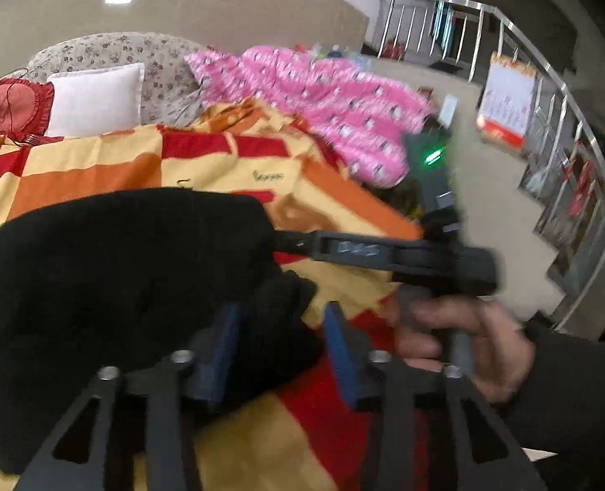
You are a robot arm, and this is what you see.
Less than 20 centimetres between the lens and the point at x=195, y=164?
No

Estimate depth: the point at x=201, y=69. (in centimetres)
I'd say 78.6 centimetres.

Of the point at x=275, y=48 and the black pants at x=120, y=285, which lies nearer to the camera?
The black pants at x=120, y=285 is nearer.

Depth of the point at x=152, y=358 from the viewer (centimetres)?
11.2 centimetres from the camera.

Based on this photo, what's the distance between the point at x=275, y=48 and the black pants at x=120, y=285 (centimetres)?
My estimate is 148.0 centimetres.

